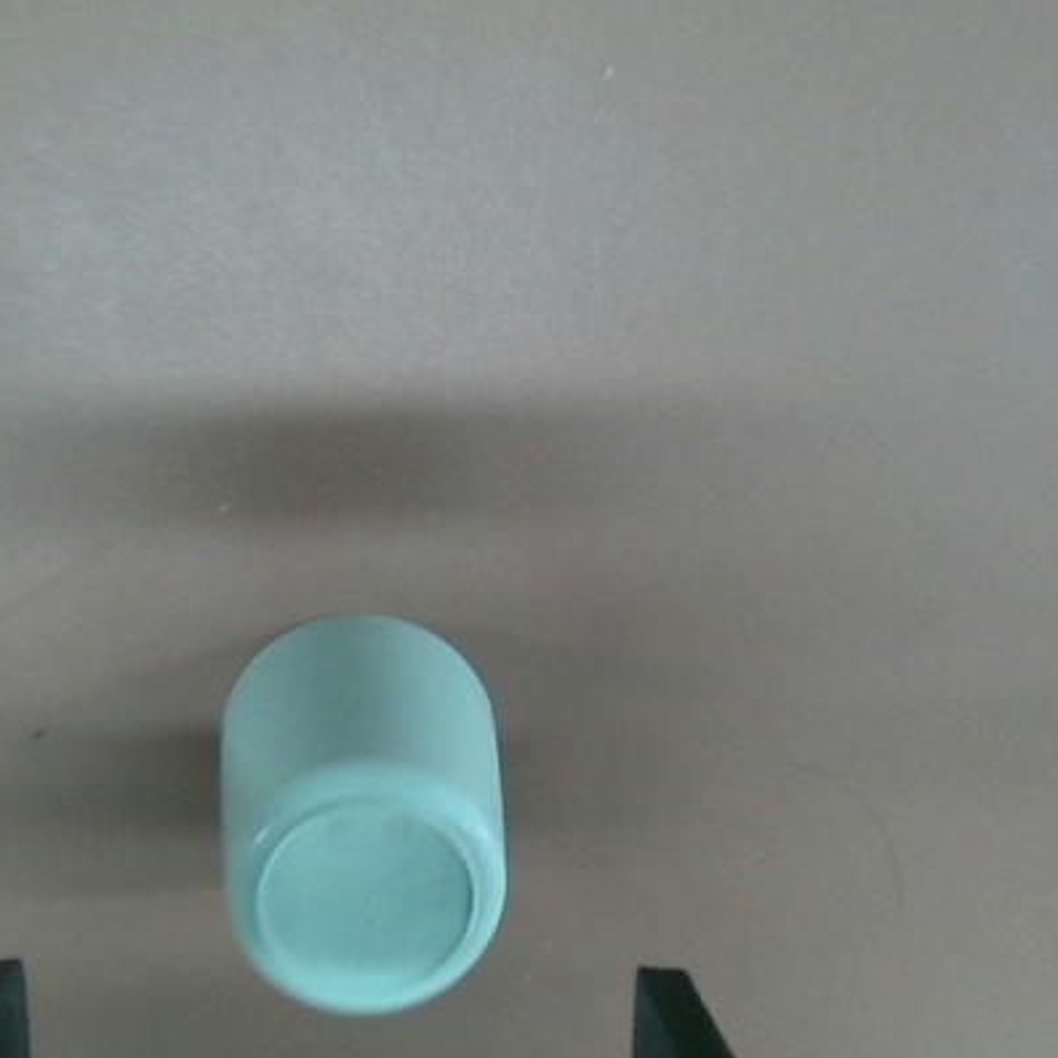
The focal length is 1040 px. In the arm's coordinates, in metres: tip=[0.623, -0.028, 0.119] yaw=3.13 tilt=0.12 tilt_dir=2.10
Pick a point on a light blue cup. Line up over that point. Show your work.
Light blue cup: at (358, 747)
Going straight down, the gripper lands at: (338, 878)
Error right in the picture ≈ 0.005 m
Error up in the picture ≈ 0.022 m
Picture right, in the arm's axes = (cos(yaw), sin(yaw)) = (cos(3.13), sin(3.13)) = (-1.000, 0.012)
Picture up, in the arm's axes = (-sin(yaw), cos(yaw)) = (-0.012, -1.000)
Move = error right × picture right + error up × picture up = 0.005 × (-1.000, 0.012) + 0.022 × (-0.012, -1.000) = (-0.005, -0.022) m
Target = tip + move = (0.623, -0.028) + (-0.005, -0.022) = (0.618, -0.050) m
Distance to move = √((-0.005)² + (-0.022)²) = 0.023 m
Lined up before moving (within 0.02 m)? 0.023 ≥ 0.02, so no
